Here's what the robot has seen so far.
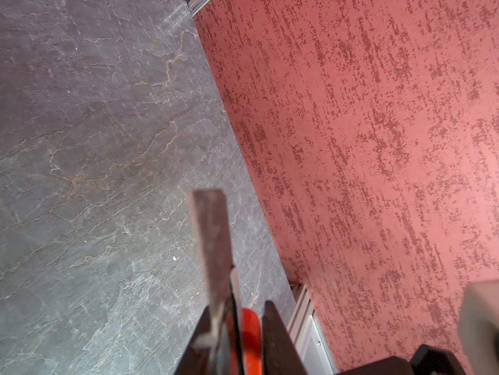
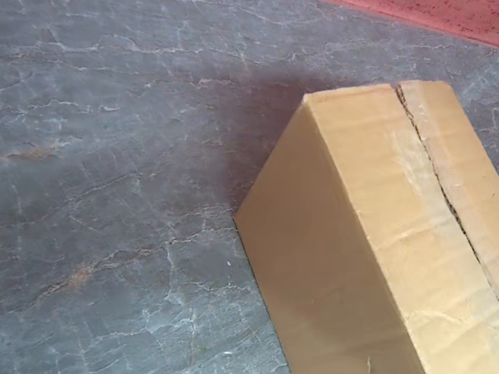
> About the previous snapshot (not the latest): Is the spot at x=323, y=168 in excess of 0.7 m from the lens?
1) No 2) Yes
1) No
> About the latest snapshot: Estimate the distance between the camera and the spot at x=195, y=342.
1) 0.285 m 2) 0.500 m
1) 0.285 m
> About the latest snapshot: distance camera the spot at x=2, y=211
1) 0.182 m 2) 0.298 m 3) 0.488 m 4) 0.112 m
2) 0.298 m
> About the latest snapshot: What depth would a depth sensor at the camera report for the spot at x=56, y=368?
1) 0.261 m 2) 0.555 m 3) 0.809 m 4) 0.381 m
1) 0.261 m
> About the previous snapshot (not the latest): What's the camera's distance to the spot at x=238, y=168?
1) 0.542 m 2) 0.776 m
1) 0.542 m
